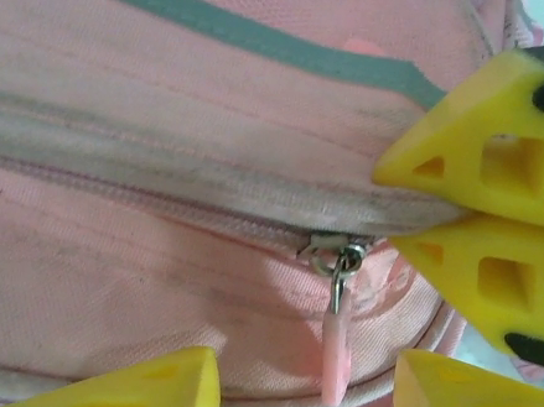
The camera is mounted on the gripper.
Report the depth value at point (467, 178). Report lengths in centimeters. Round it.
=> 9
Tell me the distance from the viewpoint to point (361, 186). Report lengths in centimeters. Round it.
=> 9
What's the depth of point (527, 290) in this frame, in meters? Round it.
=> 0.09
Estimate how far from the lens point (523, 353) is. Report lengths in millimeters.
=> 90
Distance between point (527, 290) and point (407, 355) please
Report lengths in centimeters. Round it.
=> 3
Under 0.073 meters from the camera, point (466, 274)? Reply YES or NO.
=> NO
